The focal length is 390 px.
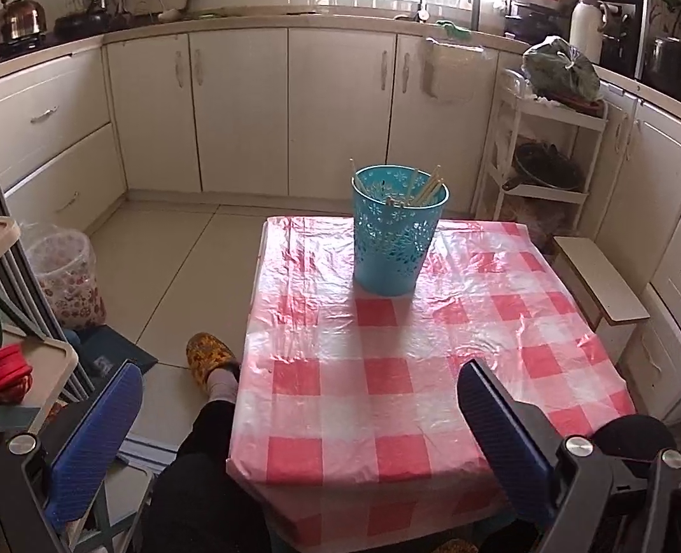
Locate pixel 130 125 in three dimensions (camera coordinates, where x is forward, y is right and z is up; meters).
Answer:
(1.345, -0.844, 0.612)

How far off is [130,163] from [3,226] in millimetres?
1432

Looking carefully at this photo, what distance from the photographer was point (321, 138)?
1.383 metres

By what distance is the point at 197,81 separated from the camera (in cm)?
124.6

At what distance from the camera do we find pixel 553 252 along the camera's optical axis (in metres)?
1.115

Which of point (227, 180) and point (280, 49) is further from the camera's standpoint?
point (227, 180)

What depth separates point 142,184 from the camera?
1.523 meters

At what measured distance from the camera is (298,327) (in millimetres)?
517

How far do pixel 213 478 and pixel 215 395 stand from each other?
0.378m

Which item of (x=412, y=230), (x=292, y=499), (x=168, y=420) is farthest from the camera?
(x=168, y=420)

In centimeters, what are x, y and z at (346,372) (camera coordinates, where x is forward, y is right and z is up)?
(46.3, 0.9, -11.6)

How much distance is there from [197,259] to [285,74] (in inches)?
28.69

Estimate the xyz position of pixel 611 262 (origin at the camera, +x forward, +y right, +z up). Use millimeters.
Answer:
(1066, 899, 28)

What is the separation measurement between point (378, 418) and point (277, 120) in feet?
3.974

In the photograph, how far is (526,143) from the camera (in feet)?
4.106

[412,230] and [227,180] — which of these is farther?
[227,180]

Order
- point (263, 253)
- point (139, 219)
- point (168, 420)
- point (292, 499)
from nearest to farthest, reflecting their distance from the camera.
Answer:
point (292, 499)
point (263, 253)
point (168, 420)
point (139, 219)

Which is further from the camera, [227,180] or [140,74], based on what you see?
[227,180]

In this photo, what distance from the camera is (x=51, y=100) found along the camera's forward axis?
0.926 m

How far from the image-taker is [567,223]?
4.243ft

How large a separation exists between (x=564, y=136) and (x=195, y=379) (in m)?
1.480

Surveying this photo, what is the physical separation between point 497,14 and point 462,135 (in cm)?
82.5

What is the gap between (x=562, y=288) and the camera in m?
0.615
